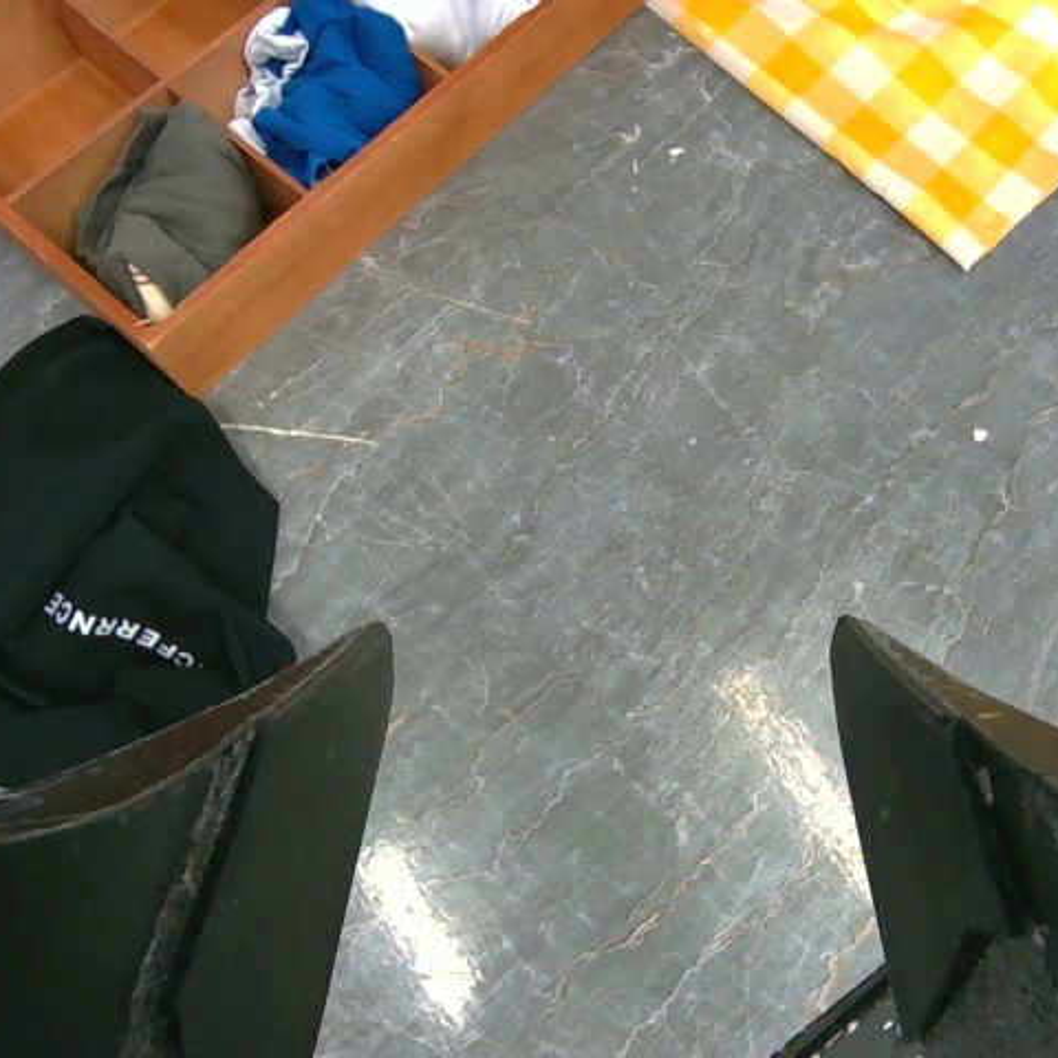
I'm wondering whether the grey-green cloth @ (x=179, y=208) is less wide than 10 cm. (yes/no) yes
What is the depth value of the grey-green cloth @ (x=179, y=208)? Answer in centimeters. 34.6 cm
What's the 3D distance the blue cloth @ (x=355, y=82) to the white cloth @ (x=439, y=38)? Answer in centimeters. 5.4 cm
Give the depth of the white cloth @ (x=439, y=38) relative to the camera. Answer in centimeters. 39.3 cm
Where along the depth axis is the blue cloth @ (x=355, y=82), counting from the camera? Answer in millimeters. 364 mm
